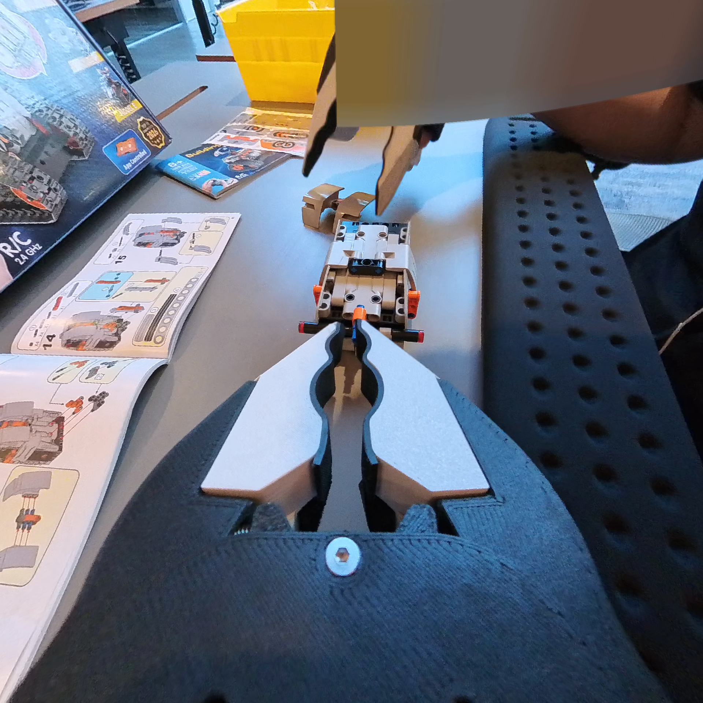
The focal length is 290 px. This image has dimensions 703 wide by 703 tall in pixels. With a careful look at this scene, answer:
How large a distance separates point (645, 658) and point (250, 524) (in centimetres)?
15.4

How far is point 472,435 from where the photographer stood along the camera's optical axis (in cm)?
7.6

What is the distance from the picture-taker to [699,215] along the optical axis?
0.200 m

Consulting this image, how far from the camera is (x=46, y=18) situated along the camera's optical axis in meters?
0.270

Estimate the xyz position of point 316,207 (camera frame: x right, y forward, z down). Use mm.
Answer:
(-33, 279, -137)

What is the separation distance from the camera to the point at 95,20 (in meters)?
1.417

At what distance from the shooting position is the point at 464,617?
43 mm

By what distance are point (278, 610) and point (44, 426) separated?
0.216 metres

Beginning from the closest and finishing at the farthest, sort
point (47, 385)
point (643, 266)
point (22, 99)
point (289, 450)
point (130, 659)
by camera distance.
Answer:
point (130, 659), point (289, 450), point (47, 385), point (643, 266), point (22, 99)

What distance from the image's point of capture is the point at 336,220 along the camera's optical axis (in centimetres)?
28.1

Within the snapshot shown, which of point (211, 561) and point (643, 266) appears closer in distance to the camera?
point (211, 561)

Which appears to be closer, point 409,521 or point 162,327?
point 409,521

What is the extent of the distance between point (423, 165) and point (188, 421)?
0.371 m

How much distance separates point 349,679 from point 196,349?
0.217 m

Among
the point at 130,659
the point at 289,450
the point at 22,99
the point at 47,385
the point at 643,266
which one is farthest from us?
the point at 22,99

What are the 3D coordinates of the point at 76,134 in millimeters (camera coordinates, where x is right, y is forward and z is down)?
(-262, 281, -206)

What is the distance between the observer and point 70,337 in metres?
0.220

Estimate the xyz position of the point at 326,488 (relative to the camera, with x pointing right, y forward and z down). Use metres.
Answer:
(-0.013, 0.154, 0.072)

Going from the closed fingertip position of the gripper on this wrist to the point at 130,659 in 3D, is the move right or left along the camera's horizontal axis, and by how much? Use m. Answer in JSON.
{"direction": "left", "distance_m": 0.029}

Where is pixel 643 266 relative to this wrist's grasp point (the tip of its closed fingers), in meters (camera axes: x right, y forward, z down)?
(0.224, 0.074, -0.051)

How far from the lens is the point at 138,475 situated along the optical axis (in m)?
0.170

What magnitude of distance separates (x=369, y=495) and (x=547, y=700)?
12.5 cm

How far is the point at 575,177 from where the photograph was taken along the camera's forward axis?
28.6 cm

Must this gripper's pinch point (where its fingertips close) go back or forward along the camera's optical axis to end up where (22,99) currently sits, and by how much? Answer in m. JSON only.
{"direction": "forward", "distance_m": 0.097}

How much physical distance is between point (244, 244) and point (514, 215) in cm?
24.8

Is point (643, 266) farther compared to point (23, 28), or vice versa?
point (23, 28)

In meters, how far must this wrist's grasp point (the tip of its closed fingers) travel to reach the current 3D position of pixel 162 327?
0.154
